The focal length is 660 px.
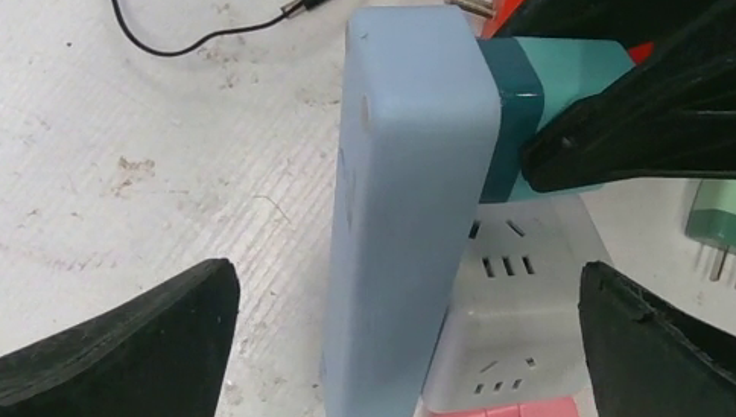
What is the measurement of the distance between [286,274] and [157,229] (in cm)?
5.9

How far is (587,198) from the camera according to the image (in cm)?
29.4

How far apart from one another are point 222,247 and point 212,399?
162 millimetres

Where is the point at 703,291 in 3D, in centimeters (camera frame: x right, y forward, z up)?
(15.6, 29.4, -3.9)

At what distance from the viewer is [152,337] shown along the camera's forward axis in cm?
10.9

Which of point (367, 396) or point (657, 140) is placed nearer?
point (657, 140)

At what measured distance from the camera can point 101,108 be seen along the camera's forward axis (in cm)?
29.6

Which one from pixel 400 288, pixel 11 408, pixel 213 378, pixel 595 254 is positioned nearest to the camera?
pixel 11 408

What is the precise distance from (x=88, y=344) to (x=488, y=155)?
3.28 inches

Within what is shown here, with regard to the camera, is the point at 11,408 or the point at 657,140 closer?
the point at 11,408

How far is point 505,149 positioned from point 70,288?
0.22 meters

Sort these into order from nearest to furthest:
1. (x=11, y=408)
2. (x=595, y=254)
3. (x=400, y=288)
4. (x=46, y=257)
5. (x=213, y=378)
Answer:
(x=11, y=408) → (x=213, y=378) → (x=400, y=288) → (x=595, y=254) → (x=46, y=257)

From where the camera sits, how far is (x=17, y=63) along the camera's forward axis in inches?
11.66

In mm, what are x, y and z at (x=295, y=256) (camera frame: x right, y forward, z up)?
(-31, 296, -21)

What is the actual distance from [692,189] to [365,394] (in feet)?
0.62

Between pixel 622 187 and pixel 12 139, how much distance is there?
0.27 m

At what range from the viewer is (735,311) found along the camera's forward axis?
0.964 ft

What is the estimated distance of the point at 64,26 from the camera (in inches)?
11.67

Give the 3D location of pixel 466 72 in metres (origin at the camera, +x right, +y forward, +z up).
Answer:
(0.021, 0.138, 0.029)

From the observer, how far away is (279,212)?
29.6 cm

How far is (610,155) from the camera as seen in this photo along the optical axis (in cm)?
15.3

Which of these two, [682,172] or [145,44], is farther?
[145,44]

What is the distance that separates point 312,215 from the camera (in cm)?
29.6
